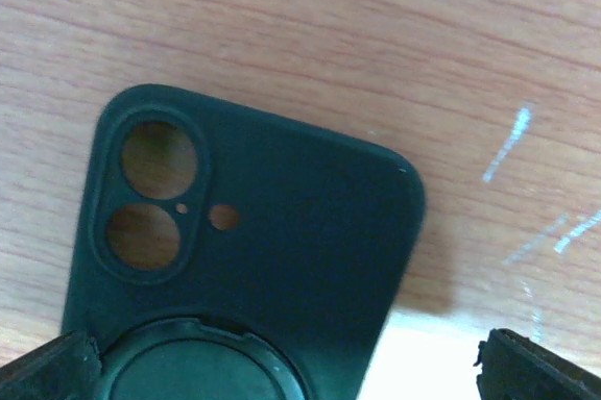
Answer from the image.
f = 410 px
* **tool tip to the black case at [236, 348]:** 12 millimetres.
